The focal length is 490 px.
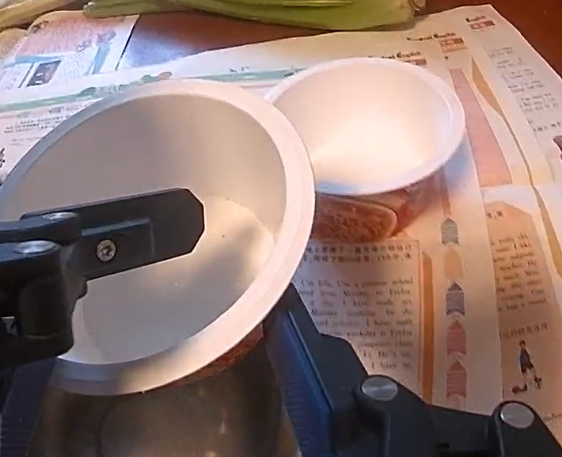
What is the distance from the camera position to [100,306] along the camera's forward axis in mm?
158

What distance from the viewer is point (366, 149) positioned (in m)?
0.286

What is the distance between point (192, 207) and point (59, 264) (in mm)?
64

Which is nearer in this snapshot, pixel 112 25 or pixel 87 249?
pixel 87 249

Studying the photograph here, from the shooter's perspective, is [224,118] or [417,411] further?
[224,118]

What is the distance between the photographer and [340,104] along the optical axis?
0.273 metres

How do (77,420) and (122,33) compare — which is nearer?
(77,420)

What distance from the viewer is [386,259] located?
0.240 m

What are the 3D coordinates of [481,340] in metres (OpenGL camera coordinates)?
(0.093, -0.052, -0.205)

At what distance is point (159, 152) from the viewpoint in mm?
168

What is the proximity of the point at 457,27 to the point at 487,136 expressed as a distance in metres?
0.134

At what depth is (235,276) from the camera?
16.0 cm

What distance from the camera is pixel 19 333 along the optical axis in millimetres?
68

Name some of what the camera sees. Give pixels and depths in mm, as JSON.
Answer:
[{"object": "smaller white foam bowl", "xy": [375, 122], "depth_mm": 275}]

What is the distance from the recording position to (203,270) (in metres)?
0.164

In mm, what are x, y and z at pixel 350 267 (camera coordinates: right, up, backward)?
(35, -20, -242)

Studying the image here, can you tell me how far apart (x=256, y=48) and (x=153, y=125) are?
25.6cm

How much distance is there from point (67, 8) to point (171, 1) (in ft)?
0.629
